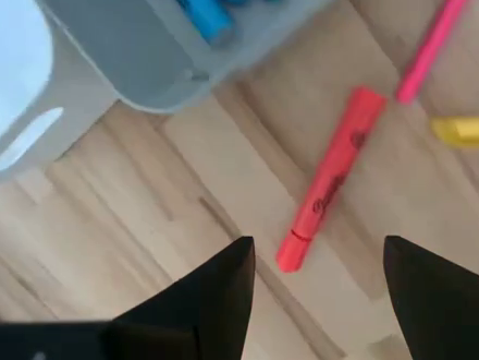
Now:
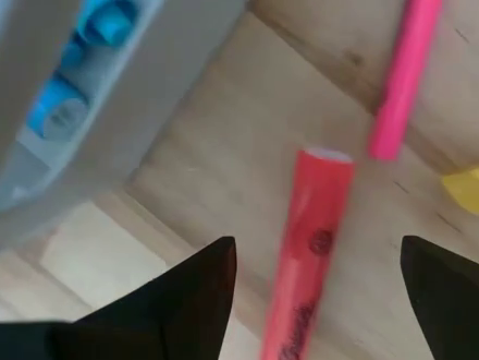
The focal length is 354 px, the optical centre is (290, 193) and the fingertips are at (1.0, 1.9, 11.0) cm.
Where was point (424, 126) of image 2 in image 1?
[429, 88]
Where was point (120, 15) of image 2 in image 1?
out of view
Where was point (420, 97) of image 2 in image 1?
[431, 72]
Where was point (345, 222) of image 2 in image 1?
[371, 137]
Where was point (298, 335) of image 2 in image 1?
[329, 193]
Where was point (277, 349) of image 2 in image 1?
[313, 201]
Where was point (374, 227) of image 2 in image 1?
[386, 143]
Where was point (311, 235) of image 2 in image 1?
[353, 133]
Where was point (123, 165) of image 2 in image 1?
[239, 71]
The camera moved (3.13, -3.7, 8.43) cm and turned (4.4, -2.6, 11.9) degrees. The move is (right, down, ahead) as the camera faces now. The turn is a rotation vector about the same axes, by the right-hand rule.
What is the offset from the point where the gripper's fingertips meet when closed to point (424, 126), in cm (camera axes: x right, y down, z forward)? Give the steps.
Match in image 1: (429, 88)
Lens distortion: small
Without the rotation = (429, 88) rotated by (-4.4, 2.6, -11.9) degrees = (422, 88)
Disparity in y = 88 - 126 = -38 px
Pixels from centre = 88 - 193 = -105 px
Depth = (focal length · move down - pixels from centre · move ahead) / disparity = (354 · (-3.7) - (-105) · 8.43) / (-38) = (-1309.8 - (-885.15)) / (-38) = -424.65 / (-38) = 11.2 cm
Right of the camera = (x - centre x) · depth / focal length = (424 - 290) · 11.2 / 354 = 4.2 cm
Down from the camera = (y - centre y) · depth / focal length = (126 - 193) · 11.2 / 354 = -2.1 cm
Offset = (right, down, depth) - fingertips = (4.2, -2.1, 11.2) - (1.0, 1.9, 11.0) = (3.2, -4.0, 0.2) cm
Between the fingers? no
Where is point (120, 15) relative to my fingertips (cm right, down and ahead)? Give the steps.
Match in image 1: out of view, so can't triangulate
Depth by eye ≈ 10.3 cm
Right of the camera = (x - centre x) · depth / focal length = (120 - 290) · 10.3 / 354 = -4.9 cm
Down from the camera = (y - centre y) · depth / focal length = (15 - 193) · 10.3 / 354 = -5.2 cm
Offset = (right, down, depth) - fingertips = (-4.9, -5.2, 10.3) - (1.0, 1.9, 11.0) = (-5.9, -7.1, -0.7) cm
Between the fingers? no
